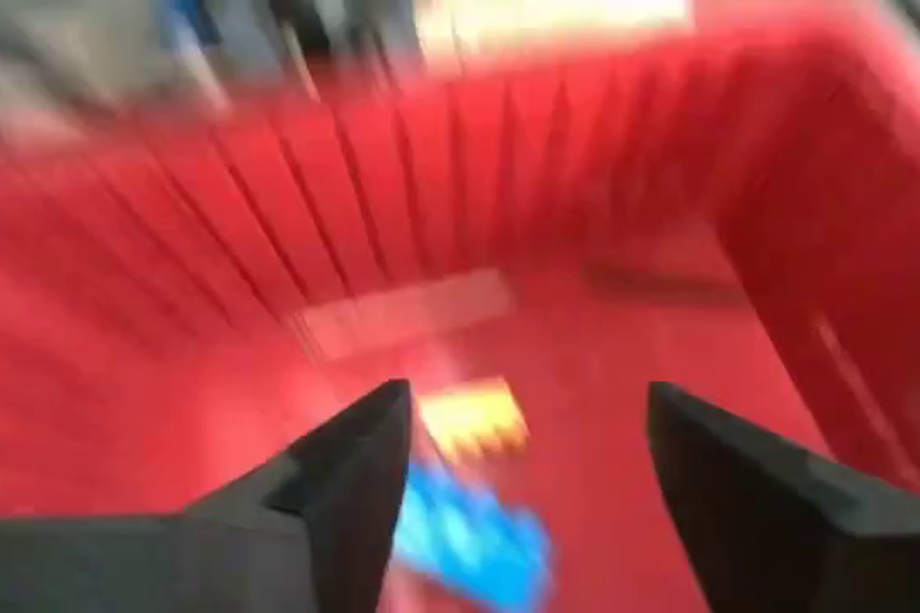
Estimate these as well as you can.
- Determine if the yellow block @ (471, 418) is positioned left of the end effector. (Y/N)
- Y.
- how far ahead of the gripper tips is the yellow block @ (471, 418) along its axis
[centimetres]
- ~25.8 centimetres.
